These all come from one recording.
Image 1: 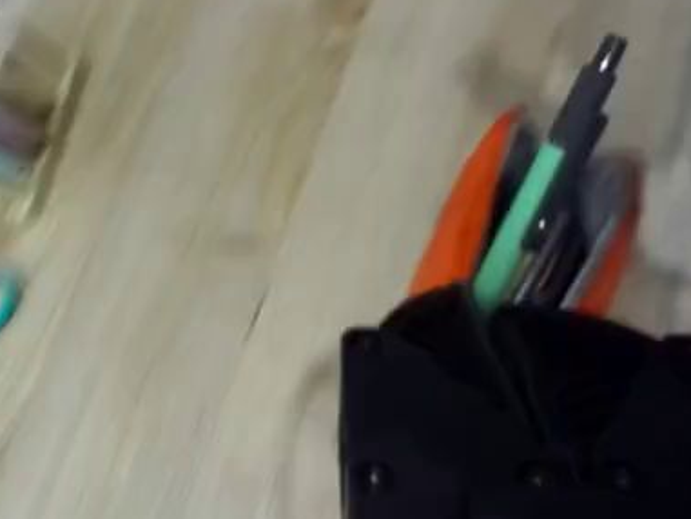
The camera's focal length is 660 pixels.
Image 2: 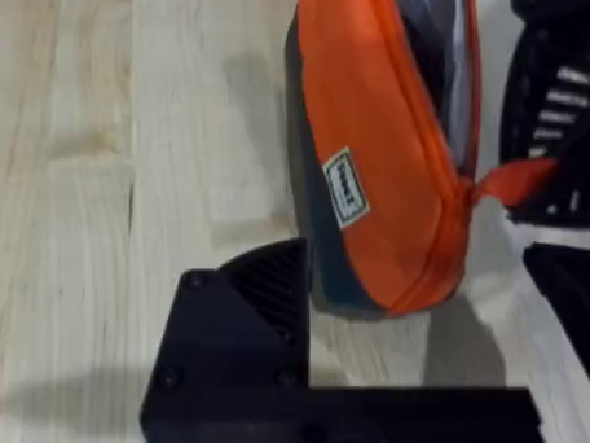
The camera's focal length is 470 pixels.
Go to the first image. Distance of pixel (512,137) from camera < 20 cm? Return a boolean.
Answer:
false
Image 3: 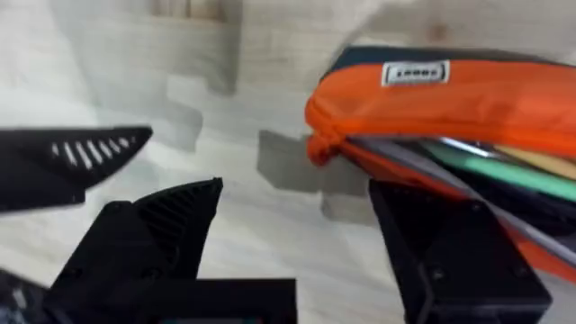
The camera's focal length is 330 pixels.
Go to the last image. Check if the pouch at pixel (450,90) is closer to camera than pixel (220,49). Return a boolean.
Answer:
true
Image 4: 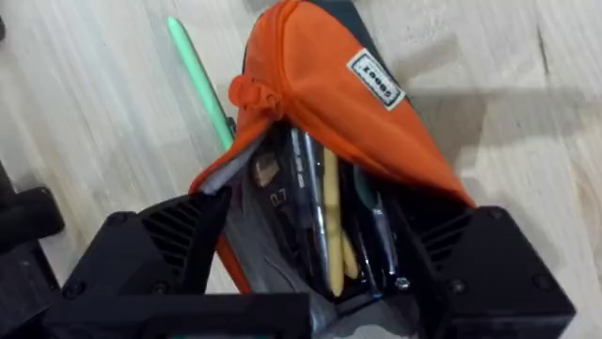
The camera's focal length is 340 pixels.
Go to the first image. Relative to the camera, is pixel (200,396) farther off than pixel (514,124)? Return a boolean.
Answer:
true
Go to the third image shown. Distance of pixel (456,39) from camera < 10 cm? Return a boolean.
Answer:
false
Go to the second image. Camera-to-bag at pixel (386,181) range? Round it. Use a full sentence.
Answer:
The bag at pixel (386,181) lies at roughly 22 cm from the camera.
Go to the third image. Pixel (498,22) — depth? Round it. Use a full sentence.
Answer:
The range from the camera to pixel (498,22) is 21 cm.
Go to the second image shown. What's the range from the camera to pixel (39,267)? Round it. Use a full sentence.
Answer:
The distance between the lens and pixel (39,267) is 26 cm.
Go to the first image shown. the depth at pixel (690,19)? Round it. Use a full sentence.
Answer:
From the lens, pixel (690,19) is about 43 cm away.
